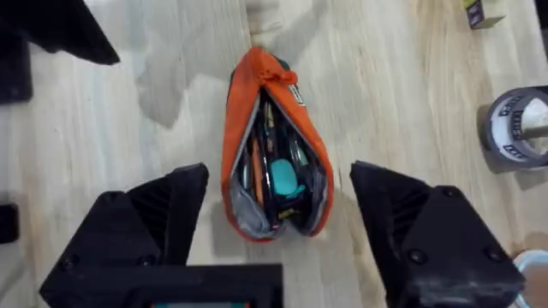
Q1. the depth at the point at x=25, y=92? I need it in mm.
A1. Maybe 395 millimeters.

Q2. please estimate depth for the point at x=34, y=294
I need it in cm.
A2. Approximately 38.0 centimeters.

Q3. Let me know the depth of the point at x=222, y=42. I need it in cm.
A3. 42.1 centimeters or so.

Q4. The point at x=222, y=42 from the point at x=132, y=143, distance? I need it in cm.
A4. ~17.8 centimeters

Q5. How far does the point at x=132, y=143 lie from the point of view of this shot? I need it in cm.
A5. The camera is 40.4 centimeters from the point at x=132, y=143.

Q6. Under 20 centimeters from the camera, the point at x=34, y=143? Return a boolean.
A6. False

